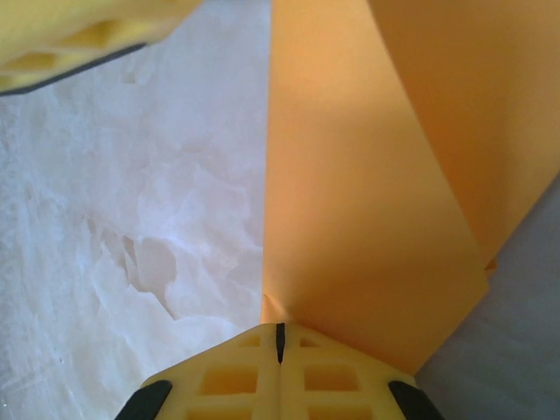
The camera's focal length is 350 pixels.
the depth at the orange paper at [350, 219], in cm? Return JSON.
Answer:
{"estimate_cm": 7.9}
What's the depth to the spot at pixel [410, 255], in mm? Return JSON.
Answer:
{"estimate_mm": 71}
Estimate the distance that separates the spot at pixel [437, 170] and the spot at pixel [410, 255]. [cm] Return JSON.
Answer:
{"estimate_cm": 1.8}
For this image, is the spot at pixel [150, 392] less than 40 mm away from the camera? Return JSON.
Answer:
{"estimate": false}
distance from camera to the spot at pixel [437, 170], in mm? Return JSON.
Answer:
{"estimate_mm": 66}
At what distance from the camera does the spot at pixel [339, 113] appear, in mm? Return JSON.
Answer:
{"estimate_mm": 78}
